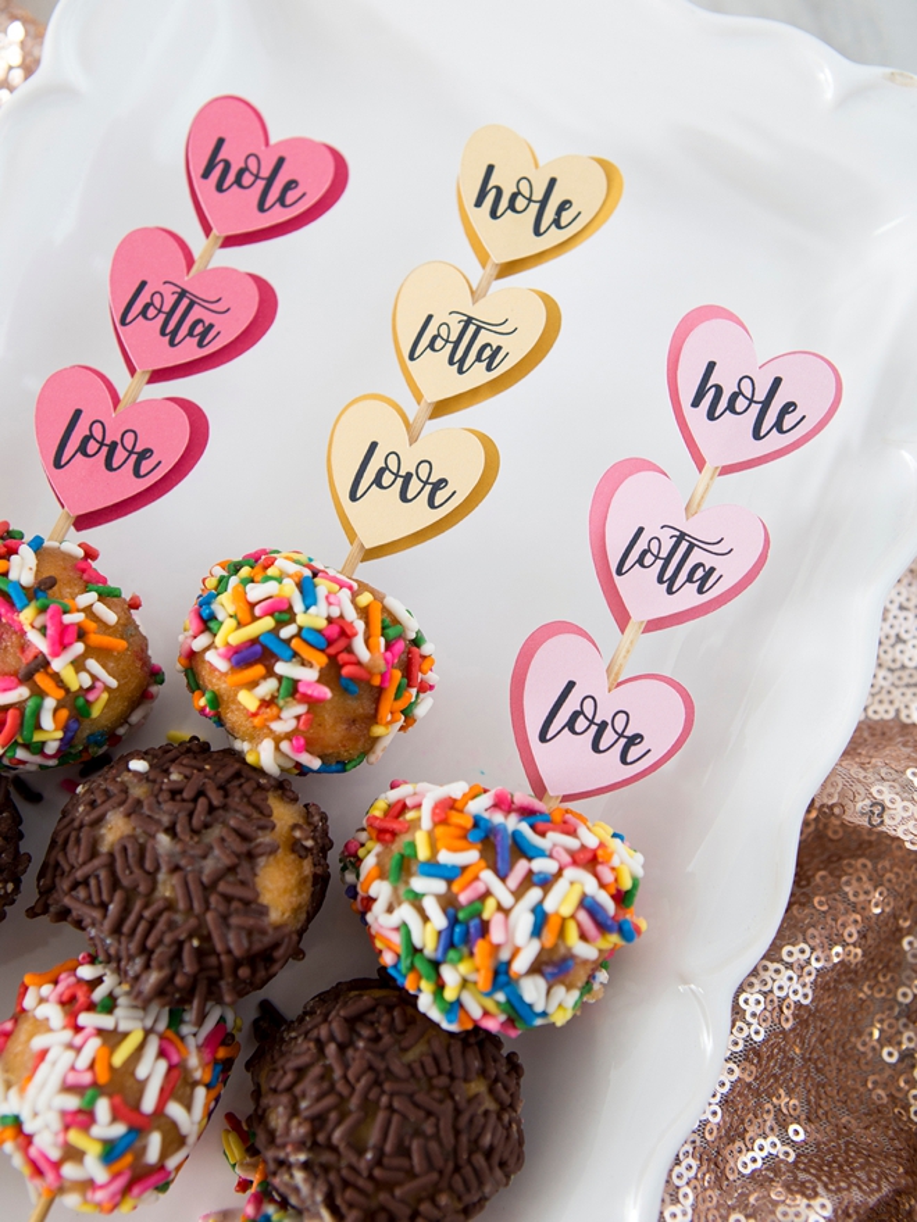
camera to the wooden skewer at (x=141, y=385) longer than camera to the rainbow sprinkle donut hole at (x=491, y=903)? yes
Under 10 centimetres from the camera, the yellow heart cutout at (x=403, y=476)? no
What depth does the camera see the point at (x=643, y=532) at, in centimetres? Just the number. 17.7
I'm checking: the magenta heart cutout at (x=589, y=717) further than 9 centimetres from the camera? yes
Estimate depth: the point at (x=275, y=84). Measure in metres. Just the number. 0.194
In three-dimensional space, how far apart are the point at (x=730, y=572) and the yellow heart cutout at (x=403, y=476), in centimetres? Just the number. 5.0
